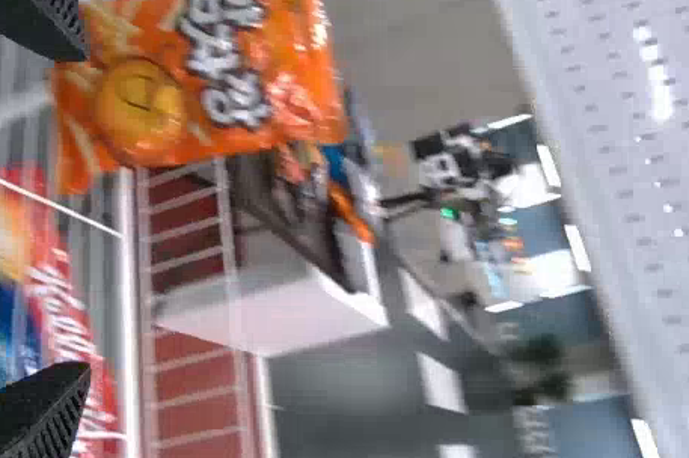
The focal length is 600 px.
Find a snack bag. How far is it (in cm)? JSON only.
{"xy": [210, 65], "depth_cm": 44.2}
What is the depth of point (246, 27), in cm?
44.9
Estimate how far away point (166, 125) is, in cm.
44.6
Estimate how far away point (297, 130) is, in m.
0.454
